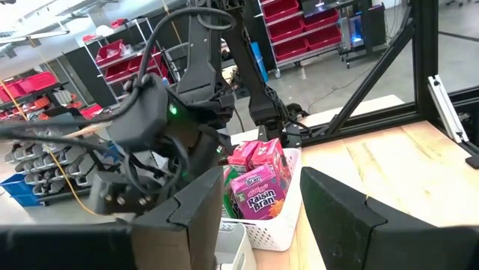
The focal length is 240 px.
Which direction, left or right, aligns the end effector with the white basket @ x=270, y=232? Tell me briefly.
Answer:
From the hand's current position, the white basket @ x=270, y=232 is to the right.
What's the depth of the white basket @ x=270, y=232 in this frame? Tell me briefly.
Answer:
The white basket @ x=270, y=232 has a depth from the camera of 0.382 meters.
